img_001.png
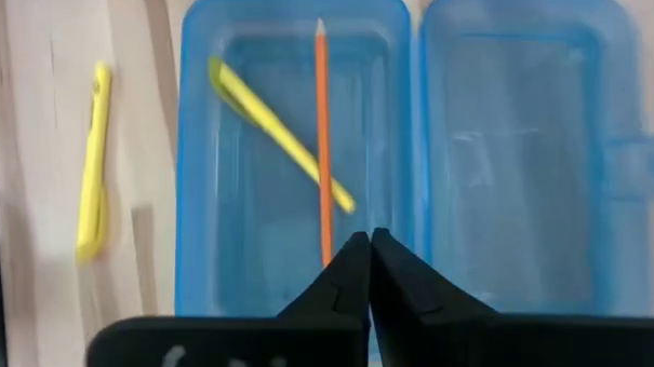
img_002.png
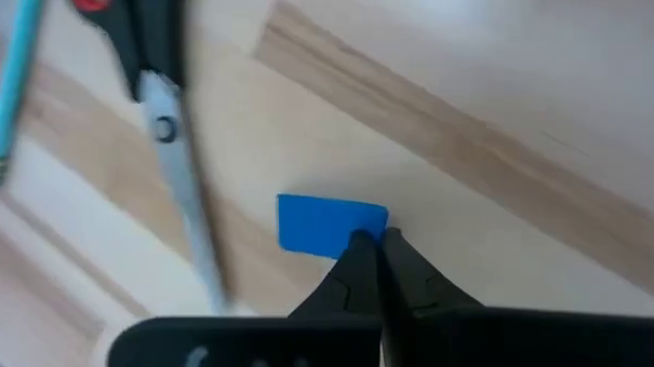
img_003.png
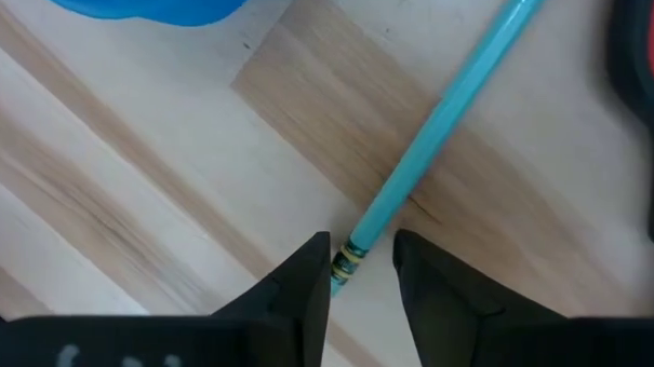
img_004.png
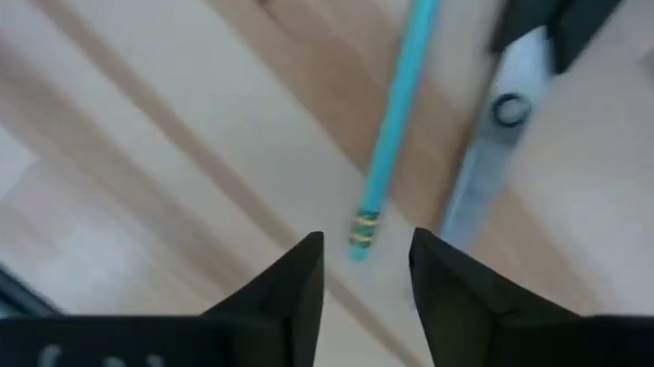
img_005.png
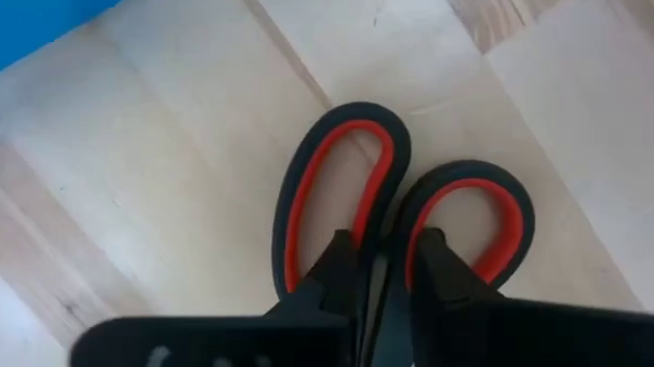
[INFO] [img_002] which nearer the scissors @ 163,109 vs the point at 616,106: point at 616,106
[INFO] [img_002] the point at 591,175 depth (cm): 9.5
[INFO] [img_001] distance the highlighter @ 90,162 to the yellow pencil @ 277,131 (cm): 13.5
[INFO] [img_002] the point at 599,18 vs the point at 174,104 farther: point at 174,104
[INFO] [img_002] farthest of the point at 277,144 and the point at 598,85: point at 277,144
